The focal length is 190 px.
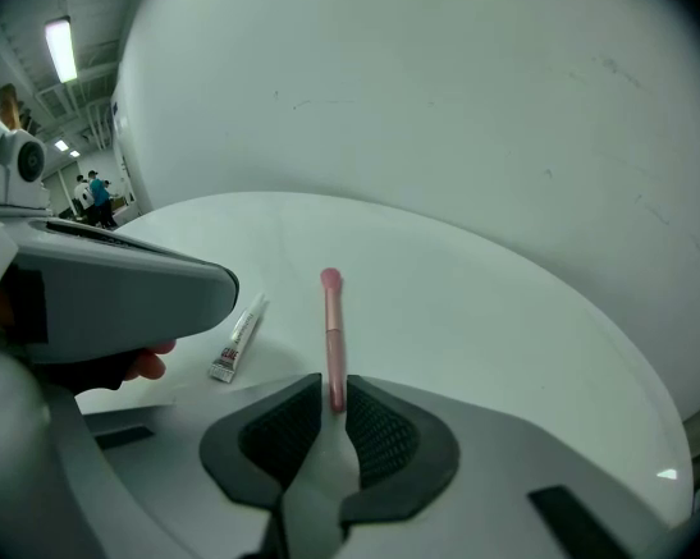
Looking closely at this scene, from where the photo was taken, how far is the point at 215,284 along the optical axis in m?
0.066

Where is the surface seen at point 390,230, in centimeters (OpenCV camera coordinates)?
(5.7, -6.7, 26.1)

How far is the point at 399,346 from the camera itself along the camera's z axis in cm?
13.3

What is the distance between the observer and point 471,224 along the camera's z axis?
0.277 m

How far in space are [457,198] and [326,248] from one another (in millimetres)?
219

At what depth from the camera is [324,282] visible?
17.0cm

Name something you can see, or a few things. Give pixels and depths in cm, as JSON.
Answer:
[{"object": "small tube", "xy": [239, 338], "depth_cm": 12.2}, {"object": "pink makeup brush", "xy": [334, 333], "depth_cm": 13.4}]

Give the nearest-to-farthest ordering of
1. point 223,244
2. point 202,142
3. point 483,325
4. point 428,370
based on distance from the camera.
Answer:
point 428,370, point 483,325, point 223,244, point 202,142

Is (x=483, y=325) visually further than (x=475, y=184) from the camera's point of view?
No

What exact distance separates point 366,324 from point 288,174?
0.417 m

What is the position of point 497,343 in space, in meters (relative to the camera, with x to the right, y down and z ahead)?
(0.121, 0.052, 0.134)

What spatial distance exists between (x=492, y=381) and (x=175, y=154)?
1321 mm

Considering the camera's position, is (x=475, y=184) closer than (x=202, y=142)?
Yes

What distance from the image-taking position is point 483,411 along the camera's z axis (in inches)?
4.09

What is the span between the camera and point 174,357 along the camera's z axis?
10.9 centimetres

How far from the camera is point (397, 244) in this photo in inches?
9.21

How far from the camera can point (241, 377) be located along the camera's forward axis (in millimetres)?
107

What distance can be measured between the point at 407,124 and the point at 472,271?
0.237 m
